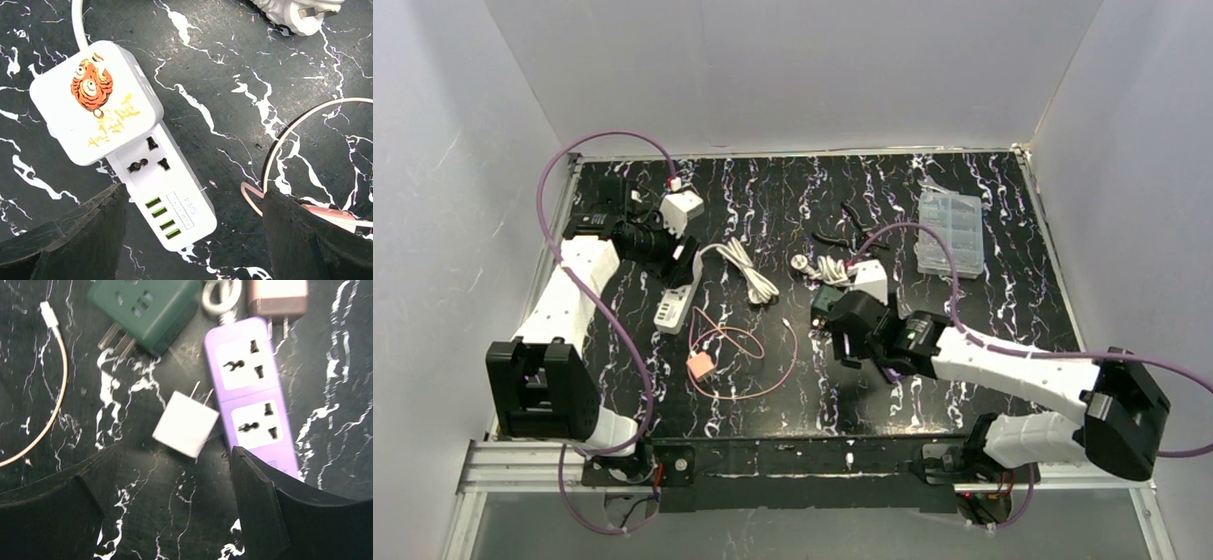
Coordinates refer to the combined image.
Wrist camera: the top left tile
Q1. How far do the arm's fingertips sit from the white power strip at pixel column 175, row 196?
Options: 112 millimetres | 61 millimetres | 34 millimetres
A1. 112 millimetres

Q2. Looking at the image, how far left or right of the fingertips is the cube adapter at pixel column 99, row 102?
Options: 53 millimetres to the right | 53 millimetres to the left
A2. 53 millimetres to the left

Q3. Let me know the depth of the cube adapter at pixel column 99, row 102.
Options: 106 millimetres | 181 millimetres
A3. 181 millimetres

